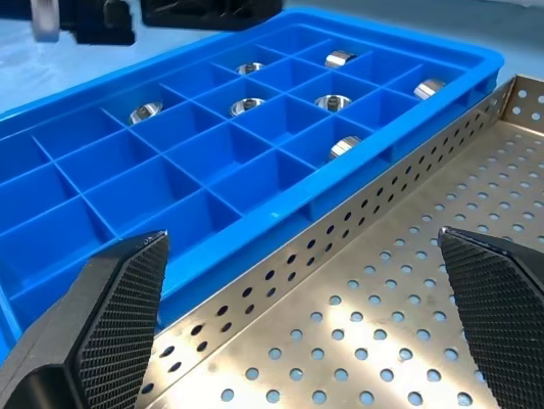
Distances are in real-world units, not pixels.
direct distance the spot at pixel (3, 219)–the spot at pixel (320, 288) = 216 millimeters.
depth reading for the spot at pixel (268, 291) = 218 millimeters.
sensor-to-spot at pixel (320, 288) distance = 235 millimeters.
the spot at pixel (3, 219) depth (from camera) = 266 millimeters.
